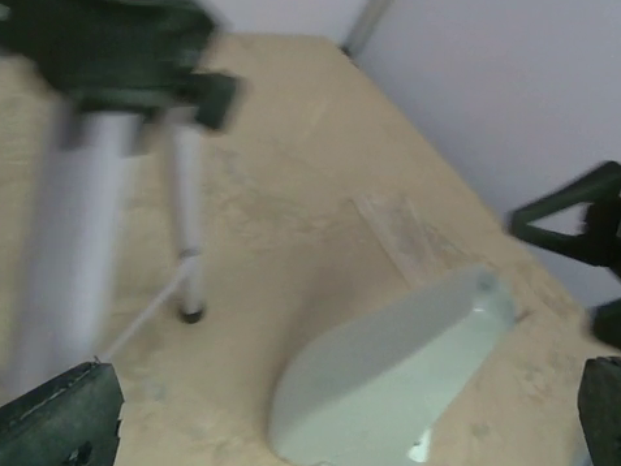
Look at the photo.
(1) Between the spot at <280, 31> and the spot at <137, 331>, how far is it in cm? Just the number.
Solution: 58.3
(2) Tell me how far into the scene the spot at <280, 31> sits, measured from the camera. Measure in cm. Just the number.
Solution: 81.3
(3) How far does the spot at <602, 348> lie from the point of view of this shot in cm? Just the number.
Solution: 67.0
(4) Can you tell me whether the spot at <208, 357> or the spot at <336, 167> is closer to the camera?
Solution: spot at <208, 357>
(5) Tell me how far it is between the spot at <208, 357> and the spot at <13, 129>. Measure in cm. Just the number.
Solution: 27.0
(6) Let me know the depth of the spot at <137, 331>. Measure in cm. Just the number.
Solution: 39.8
